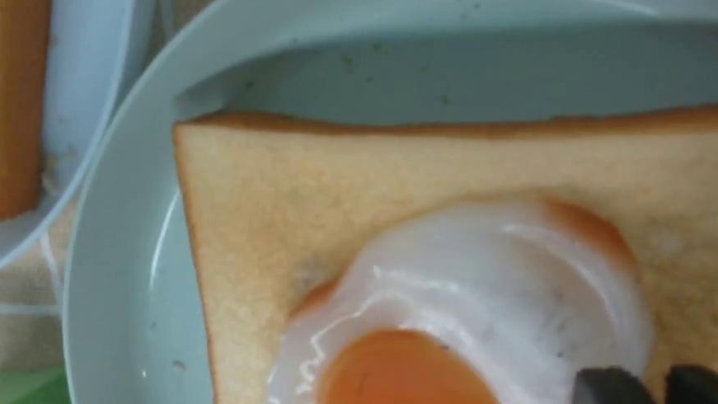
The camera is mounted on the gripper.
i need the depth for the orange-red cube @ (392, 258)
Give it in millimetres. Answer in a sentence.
I can't see the orange-red cube here.
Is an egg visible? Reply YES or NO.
YES.
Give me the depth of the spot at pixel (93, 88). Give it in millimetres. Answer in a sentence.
I'd estimate 174 millimeters.
